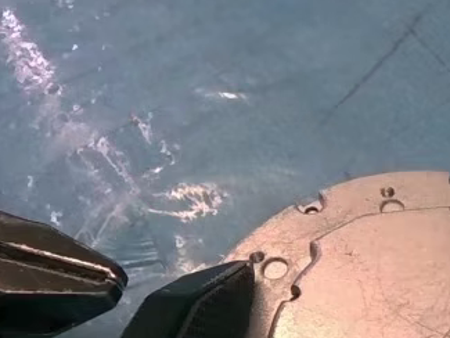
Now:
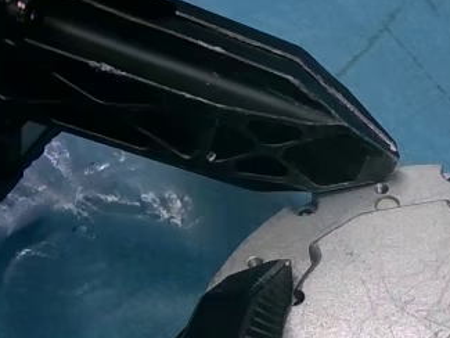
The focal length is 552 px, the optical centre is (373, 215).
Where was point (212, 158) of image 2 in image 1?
moved
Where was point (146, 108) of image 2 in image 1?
moved
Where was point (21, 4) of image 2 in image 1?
moved
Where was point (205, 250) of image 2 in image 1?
hidden
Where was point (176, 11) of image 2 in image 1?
moved
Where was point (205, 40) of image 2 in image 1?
moved
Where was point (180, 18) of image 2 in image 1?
moved
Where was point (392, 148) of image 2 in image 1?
moved
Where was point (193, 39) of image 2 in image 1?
moved
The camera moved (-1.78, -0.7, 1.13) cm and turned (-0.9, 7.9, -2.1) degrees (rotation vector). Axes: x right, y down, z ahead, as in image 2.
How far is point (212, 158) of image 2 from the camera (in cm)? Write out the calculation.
Same point in image 1: it moved, so can't triangulate
Depth by eye ≈ 10.9 cm
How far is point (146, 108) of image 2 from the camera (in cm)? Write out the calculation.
Same point in image 1: it moved, so can't triangulate
Depth by eye ≈ 9.9 cm
